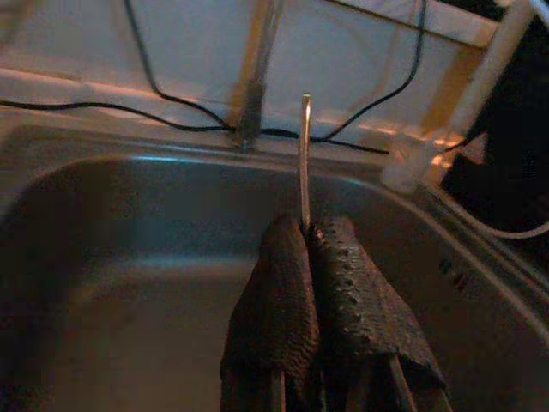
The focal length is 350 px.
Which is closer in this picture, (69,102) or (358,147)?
(69,102)

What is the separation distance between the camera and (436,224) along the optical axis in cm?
45.0

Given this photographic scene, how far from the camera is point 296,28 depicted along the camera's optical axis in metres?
0.452

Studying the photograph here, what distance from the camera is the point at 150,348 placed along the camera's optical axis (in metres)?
0.389

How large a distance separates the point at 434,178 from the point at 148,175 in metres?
0.422

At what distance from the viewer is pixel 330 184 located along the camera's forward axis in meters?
0.486

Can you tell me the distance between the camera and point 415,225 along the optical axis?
0.464 m

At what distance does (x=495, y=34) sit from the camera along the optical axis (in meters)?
0.459

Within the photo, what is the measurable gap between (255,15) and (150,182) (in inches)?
9.33

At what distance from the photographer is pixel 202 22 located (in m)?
0.405

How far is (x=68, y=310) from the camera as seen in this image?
37.4cm

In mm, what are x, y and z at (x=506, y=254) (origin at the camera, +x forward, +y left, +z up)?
(411, -279, -53)

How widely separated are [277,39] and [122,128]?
0.230 meters

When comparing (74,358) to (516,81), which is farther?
(516,81)

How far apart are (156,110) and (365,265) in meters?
0.437

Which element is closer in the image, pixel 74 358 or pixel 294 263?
pixel 294 263

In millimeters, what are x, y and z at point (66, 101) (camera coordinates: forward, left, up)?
(414, 250, 131)

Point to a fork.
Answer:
(304, 154)
